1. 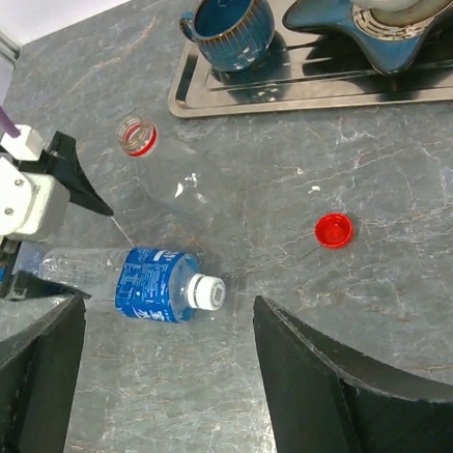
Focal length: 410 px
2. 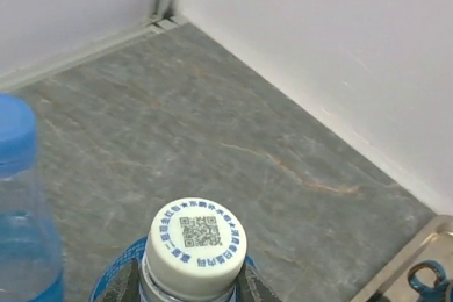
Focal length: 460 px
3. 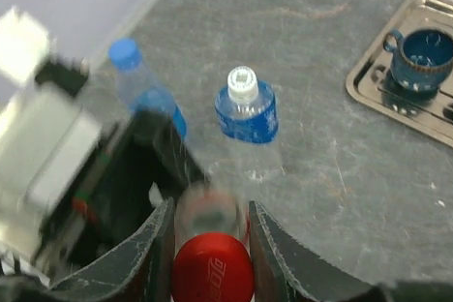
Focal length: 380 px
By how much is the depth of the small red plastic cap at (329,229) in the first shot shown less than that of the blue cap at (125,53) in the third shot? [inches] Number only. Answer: 2.1
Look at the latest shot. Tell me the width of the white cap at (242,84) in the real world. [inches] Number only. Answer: 1.1
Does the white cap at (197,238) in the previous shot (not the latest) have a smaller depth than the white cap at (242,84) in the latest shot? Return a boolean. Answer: True
